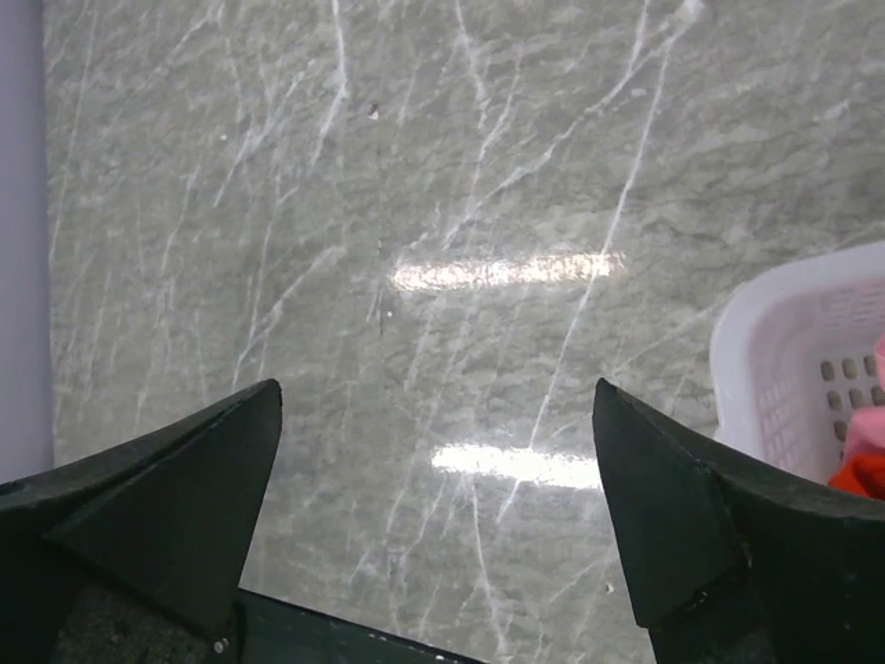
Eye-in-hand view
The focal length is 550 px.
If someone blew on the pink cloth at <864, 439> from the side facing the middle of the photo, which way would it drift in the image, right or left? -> right
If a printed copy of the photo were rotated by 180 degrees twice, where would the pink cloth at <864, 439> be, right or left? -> right
